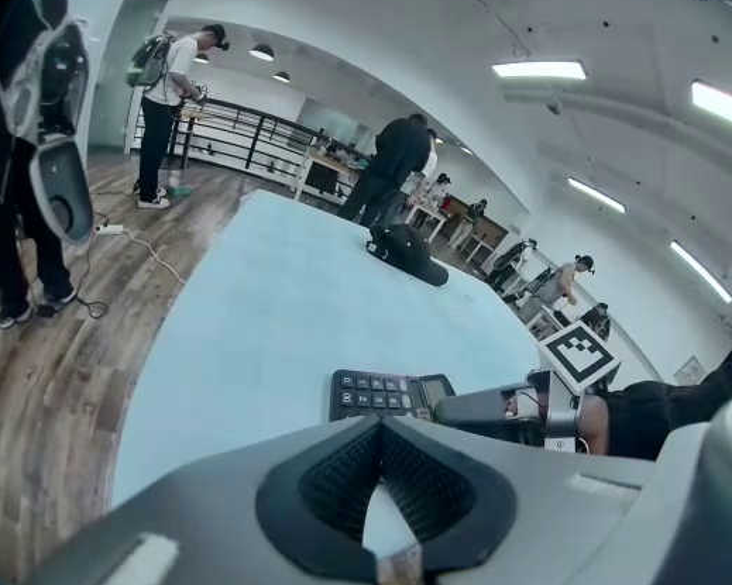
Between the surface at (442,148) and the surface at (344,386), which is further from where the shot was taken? the surface at (442,148)
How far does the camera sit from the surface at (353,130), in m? 7.35 m
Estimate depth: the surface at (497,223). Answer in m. 5.25 m
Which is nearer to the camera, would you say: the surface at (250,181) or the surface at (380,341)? the surface at (380,341)
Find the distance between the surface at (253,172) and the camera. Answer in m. 2.93 m
